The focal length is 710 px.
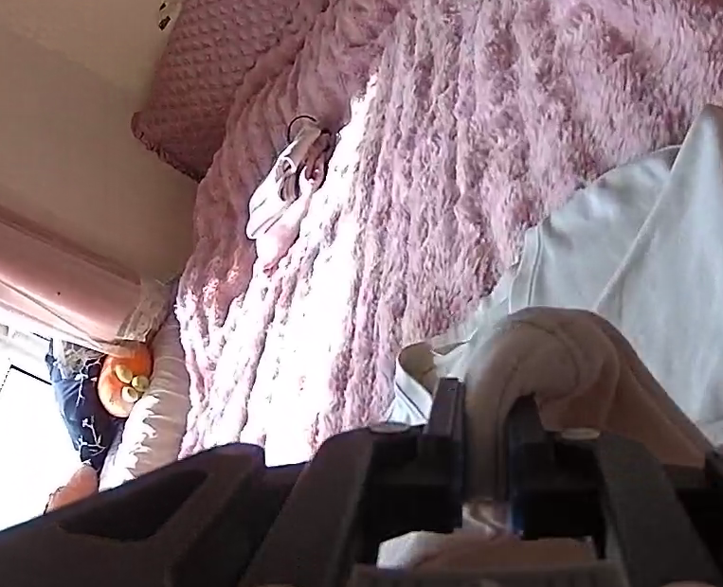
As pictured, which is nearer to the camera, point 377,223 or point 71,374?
point 377,223

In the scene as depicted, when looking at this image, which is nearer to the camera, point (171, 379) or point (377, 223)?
point (377, 223)

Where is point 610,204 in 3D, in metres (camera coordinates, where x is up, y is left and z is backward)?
(0.053, -0.149, -0.406)

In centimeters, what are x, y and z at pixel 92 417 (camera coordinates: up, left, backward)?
(-36.7, 79.5, -195.6)

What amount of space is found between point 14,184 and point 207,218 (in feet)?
2.161

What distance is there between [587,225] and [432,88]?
23.99 inches

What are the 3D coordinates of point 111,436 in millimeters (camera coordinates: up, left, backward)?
(-427, 748, -1983)

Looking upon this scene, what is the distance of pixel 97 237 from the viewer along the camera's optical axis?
6.677 feet

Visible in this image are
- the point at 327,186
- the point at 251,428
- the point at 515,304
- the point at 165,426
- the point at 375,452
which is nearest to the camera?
the point at 375,452

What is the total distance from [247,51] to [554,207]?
1.836m

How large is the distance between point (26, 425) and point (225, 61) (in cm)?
146.7

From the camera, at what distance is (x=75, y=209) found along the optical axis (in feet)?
6.765

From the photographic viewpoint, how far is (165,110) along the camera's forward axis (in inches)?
92.50

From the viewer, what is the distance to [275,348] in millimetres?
1157

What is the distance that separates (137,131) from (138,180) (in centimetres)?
24.3

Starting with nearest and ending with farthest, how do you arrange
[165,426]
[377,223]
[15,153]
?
[377,223], [165,426], [15,153]

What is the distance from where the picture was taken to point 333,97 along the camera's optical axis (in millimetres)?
1646

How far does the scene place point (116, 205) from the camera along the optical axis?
2167mm

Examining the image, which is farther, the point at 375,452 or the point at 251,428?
the point at 251,428

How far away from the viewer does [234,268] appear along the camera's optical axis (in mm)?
1737

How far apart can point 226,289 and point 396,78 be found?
727 mm

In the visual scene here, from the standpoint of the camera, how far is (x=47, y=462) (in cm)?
229.4

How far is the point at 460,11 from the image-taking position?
1.056m
